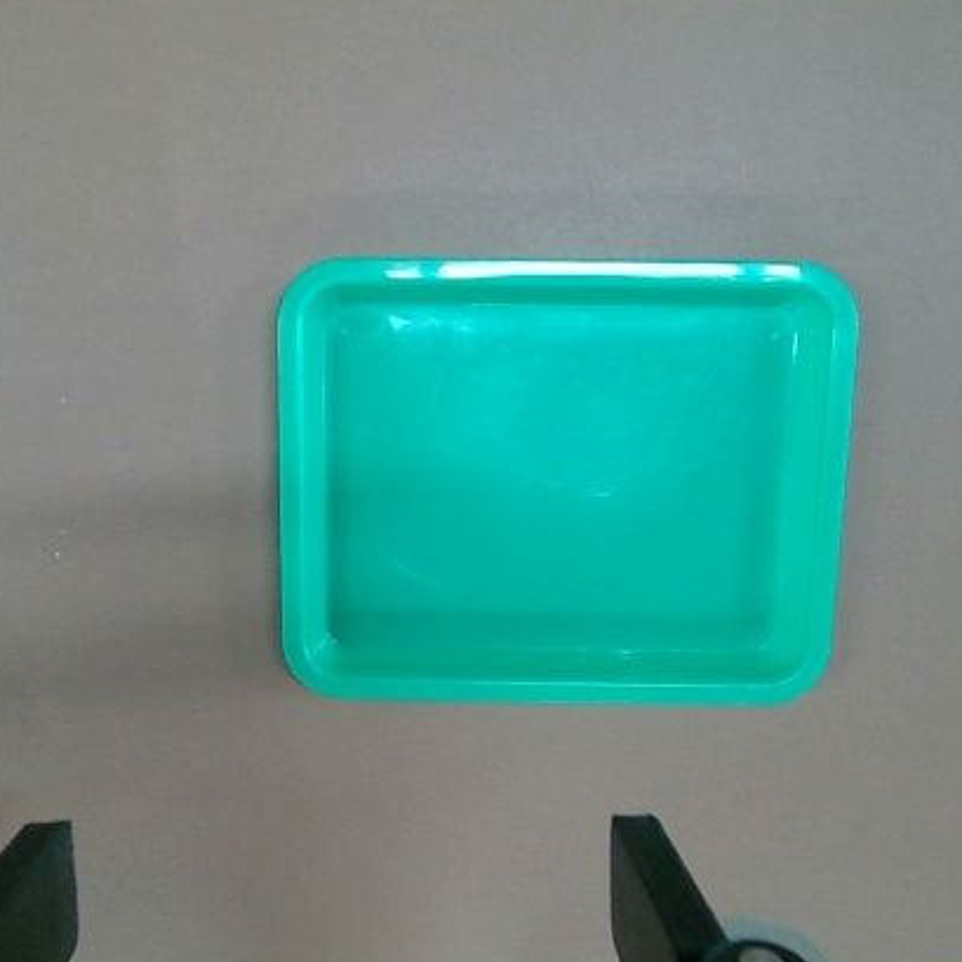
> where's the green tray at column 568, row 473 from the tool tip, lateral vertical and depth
Right by 116 millimetres; up by 31 millimetres; forward by 400 millimetres
